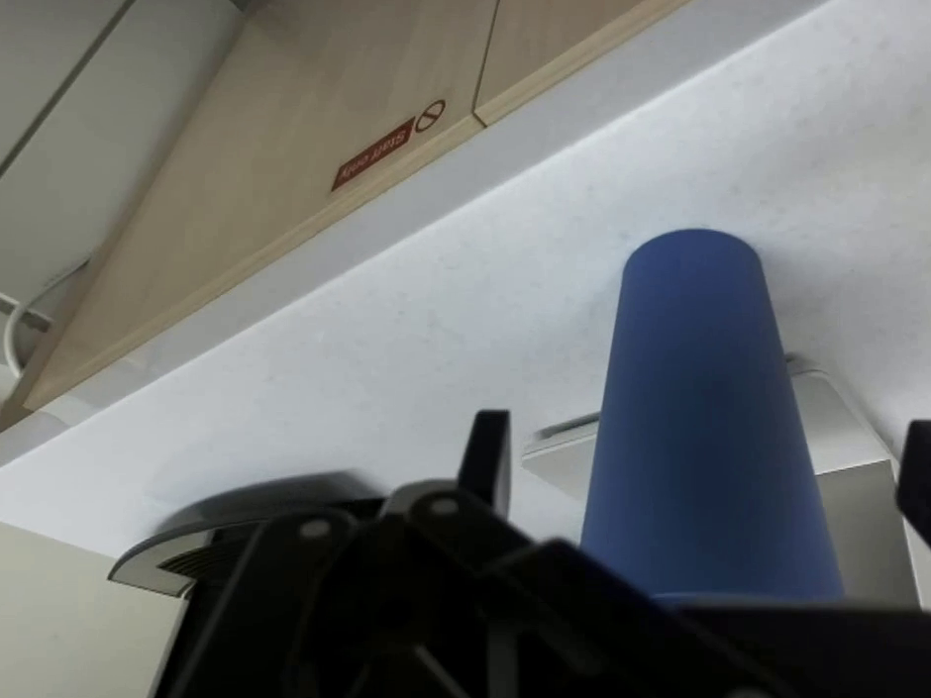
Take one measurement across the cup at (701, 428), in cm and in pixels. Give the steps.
Physical span ≈ 7.1 cm
Opposite edges: (594, 456), (796, 404)
Span in pixels = √((796 - 594)² + (456 - 404)²) = 209 px
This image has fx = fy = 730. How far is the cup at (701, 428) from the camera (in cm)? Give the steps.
Depth = focal length × physical span / span in pixels = 730 × 7.1 / 209 = 24.8 cm
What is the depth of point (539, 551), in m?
0.096
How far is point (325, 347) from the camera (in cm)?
37.3
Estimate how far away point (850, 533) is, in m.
0.377
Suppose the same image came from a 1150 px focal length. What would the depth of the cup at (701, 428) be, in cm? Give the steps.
Depth = focal length × physical span / span in pixels = 1150 × 7.1 / 209 = 39.1 cm
